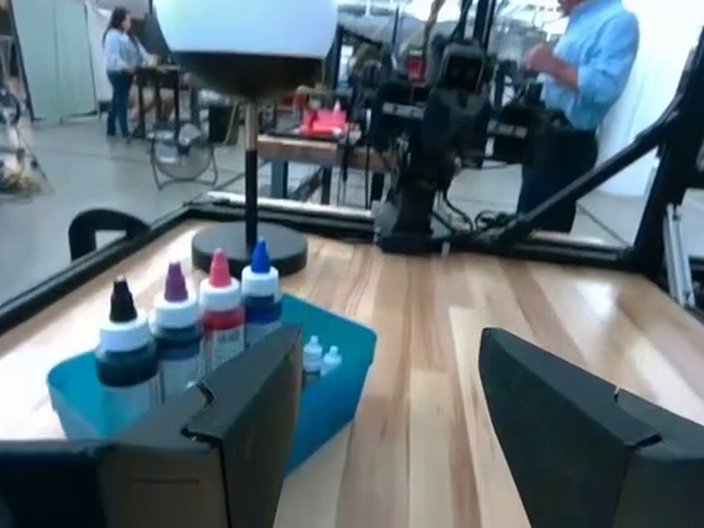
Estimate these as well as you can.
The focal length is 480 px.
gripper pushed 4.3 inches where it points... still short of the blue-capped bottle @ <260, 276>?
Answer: Yes.
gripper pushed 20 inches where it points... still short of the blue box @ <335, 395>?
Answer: No.
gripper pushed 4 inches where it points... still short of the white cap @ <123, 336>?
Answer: Yes.
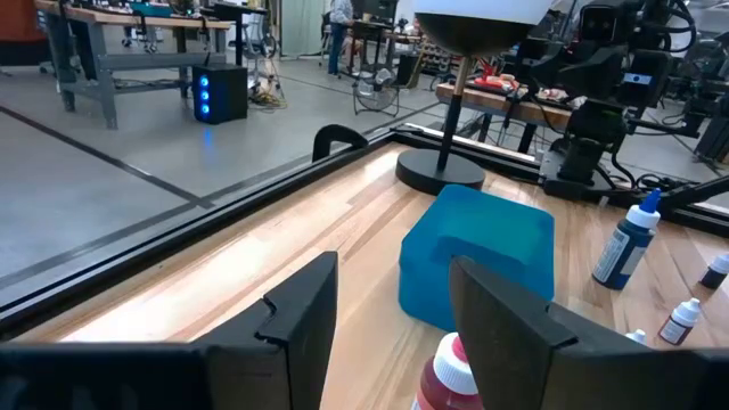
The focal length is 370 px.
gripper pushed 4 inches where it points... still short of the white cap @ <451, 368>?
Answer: No.
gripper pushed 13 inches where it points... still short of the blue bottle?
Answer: No.
